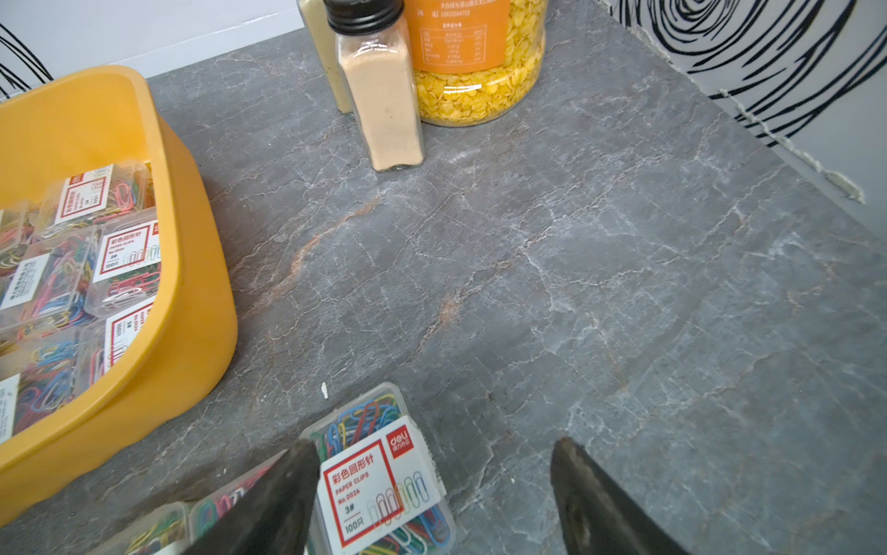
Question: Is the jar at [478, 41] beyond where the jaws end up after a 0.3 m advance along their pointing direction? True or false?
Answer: false

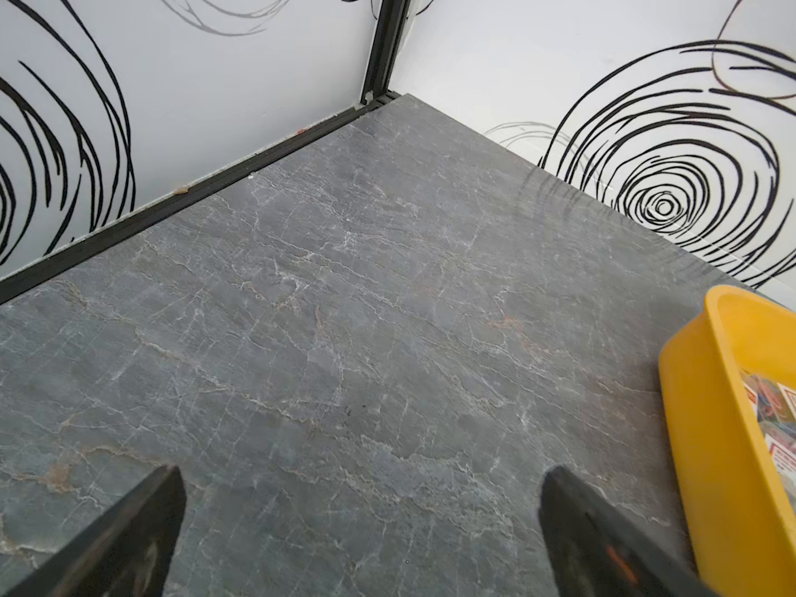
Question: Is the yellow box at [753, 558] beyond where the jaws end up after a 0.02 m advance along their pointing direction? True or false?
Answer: true

